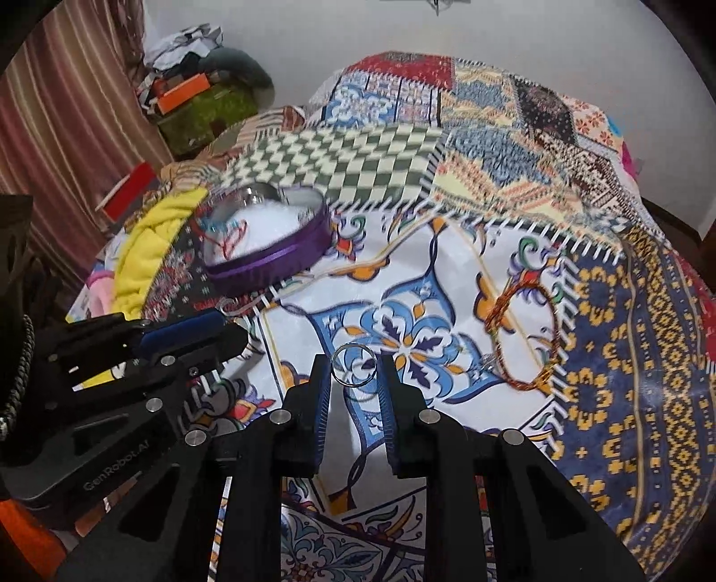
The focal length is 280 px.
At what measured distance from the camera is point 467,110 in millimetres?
392

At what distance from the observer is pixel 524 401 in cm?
12.3

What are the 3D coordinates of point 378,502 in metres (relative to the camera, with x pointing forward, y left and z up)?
(0.104, -0.014, -0.098)

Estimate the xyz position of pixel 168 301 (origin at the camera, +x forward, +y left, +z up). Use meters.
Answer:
(0.210, 0.162, -0.004)

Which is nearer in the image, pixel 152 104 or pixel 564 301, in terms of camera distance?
pixel 564 301

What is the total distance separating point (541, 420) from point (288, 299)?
0.569 feet

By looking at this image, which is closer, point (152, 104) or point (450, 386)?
point (450, 386)

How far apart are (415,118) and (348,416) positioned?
0.502m

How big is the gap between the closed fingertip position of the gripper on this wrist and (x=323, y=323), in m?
0.044

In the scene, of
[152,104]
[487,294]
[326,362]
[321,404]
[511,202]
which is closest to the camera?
[321,404]

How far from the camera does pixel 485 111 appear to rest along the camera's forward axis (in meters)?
0.391

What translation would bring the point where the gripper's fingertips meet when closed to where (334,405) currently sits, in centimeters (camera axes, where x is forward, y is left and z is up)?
(1.0, 0.9, -2.2)

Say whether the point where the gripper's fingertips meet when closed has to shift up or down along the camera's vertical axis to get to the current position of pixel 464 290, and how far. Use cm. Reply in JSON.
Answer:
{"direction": "up", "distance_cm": 4.0}

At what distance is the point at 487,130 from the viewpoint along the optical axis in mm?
241

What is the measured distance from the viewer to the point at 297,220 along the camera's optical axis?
197 mm

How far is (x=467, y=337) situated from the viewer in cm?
15.4

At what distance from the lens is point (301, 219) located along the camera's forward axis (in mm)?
196

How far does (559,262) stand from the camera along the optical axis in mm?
148

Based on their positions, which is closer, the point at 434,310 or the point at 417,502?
the point at 417,502

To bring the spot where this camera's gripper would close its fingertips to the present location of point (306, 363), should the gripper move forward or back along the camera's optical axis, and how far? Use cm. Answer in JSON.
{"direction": "forward", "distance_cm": 2.5}

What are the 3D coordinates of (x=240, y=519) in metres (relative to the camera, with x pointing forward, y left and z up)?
(0.041, 0.023, -0.048)

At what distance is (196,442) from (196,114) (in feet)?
5.061

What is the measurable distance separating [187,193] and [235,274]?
0.343 metres

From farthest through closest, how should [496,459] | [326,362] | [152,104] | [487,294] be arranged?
1. [152,104]
2. [487,294]
3. [326,362]
4. [496,459]

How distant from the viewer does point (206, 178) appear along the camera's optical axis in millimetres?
672

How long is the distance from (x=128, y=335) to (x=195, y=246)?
0.492 feet

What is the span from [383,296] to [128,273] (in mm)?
410
